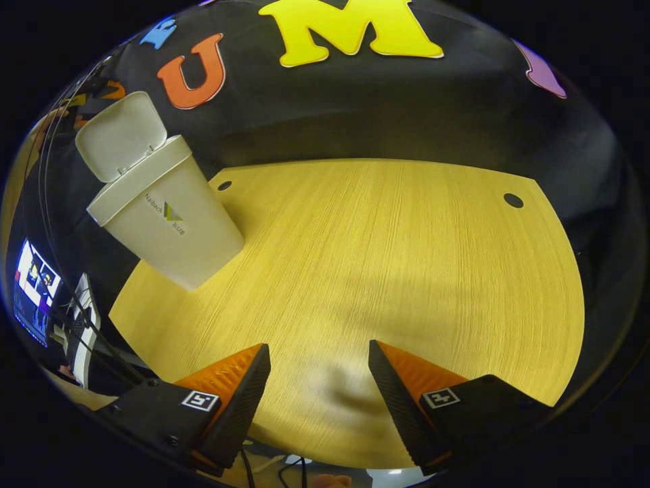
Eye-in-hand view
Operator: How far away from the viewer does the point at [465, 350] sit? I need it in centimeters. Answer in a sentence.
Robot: The point at [465, 350] appears at a camera distance of 21.8 cm.
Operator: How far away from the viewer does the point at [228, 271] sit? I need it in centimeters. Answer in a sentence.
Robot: The point at [228, 271] appears at a camera distance of 40.5 cm.
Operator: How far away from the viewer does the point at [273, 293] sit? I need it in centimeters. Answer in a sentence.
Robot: The point at [273, 293] appears at a camera distance of 35.0 cm.
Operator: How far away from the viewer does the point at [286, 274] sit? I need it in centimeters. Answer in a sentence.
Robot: The point at [286, 274] appears at a camera distance of 37.1 cm.
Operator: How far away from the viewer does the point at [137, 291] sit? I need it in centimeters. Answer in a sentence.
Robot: The point at [137, 291] appears at a camera distance of 43.8 cm.
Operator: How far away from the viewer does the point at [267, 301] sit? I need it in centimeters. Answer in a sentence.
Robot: The point at [267, 301] appears at a camera distance of 34.1 cm.
